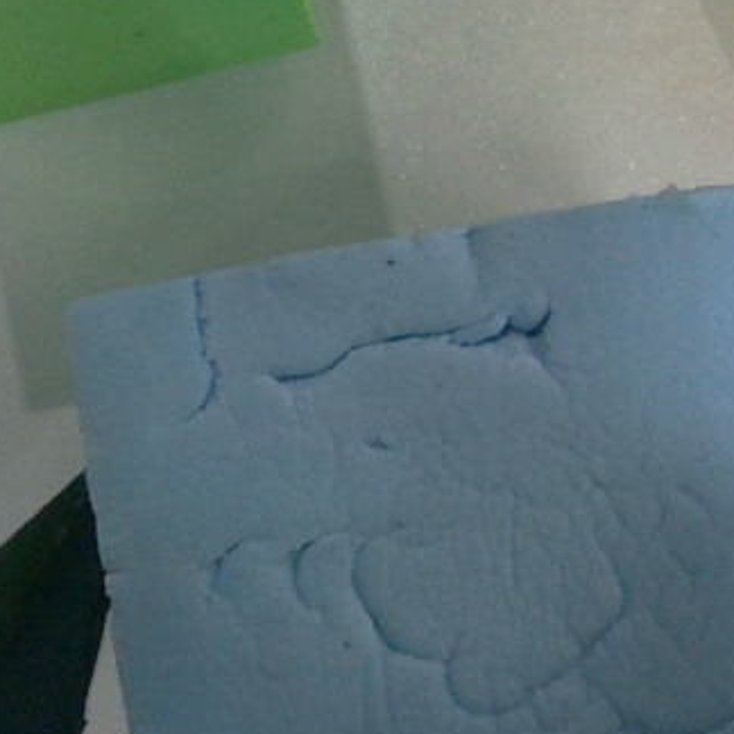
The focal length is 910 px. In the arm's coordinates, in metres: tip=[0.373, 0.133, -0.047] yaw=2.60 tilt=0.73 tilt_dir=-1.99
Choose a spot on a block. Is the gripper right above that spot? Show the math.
Block: at (479, 515)
Going straight down, the gripper lands at: (423, 473)
Offset right in the picture ≈ 0.005 m
Offset up in the picture ≈ -0.003 m
Picture right, in the arm's axes = (cos(yaw), sin(yaw)) = (cos(2.60), sin(2.60)) = (-0.857, 0.516)
Picture up, in the arm's axes = (-sin(yaw), cos(yaw)) = (-0.516, -0.857)
Move = offset right * picture right + offset up * picture up = 0.005 * (-0.857, 0.516) + (-0.003) * (-0.516, -0.857) = (-0.003, 0.005) m
Target = tip + move = (0.373, 0.133) + (-0.003, 0.005) = (0.370, 0.138) m
Distance to move = sqrt((-0.003)^2 + 0.005^2) = 0.006 m
Lined up (within 0.02 m)? 0.006 < 0.02, so yes
